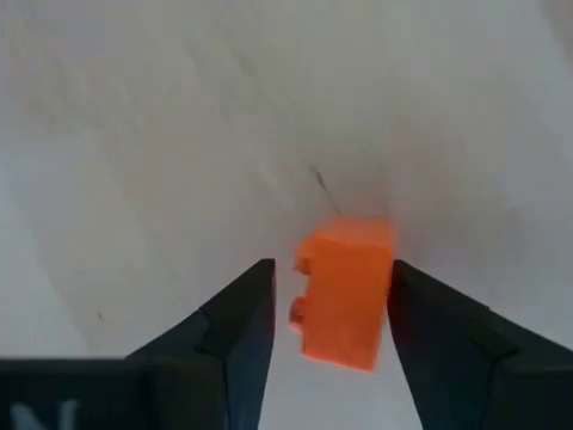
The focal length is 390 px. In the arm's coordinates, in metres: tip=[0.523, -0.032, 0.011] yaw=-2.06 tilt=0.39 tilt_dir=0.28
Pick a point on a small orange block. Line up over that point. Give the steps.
Small orange block: at (345, 303)
Where the gripper would land: (332, 278)
Offset right in the picture ≈ 0.005 m
Offset up in the picture ≈ -0.003 m
Picture right, in the arm's axes = (cos(yaw), sin(yaw)) = (cos(-2.06), sin(-2.06)) = (-0.470, -0.883)
Picture up, in the arm's axes = (-sin(yaw), cos(yaw)) = (0.883, -0.470)
Move = offset right · picture right + offset up · picture up = 0.005 · (-0.470, -0.883) + (-0.003) · (0.883, -0.470) = (-0.005, -0.003) m
New position = tip + move = (0.523, -0.032) + (-0.005, -0.003) = (0.518, -0.035) m
Distance to move = √((-0.005)² + (-0.003)²) = 0.006 m
Lined up before moving (within 0.02 m)? 0.006 < 0.02, so yes
